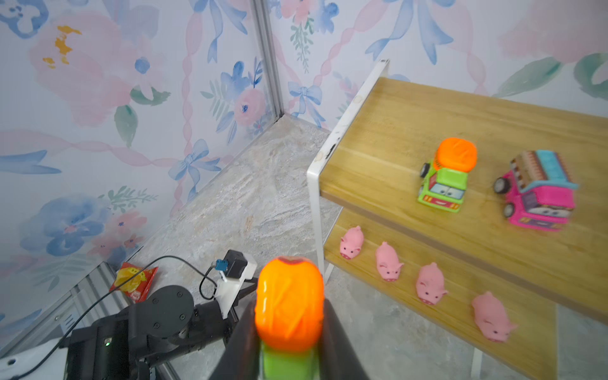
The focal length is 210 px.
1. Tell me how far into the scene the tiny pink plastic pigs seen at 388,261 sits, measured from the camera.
301 millimetres
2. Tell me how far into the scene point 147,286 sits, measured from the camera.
514 millimetres
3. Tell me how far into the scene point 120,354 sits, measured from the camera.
263 millimetres
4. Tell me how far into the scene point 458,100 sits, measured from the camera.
250 millimetres
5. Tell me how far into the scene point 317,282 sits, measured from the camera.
78 millimetres
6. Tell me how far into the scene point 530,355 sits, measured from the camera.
249 millimetres
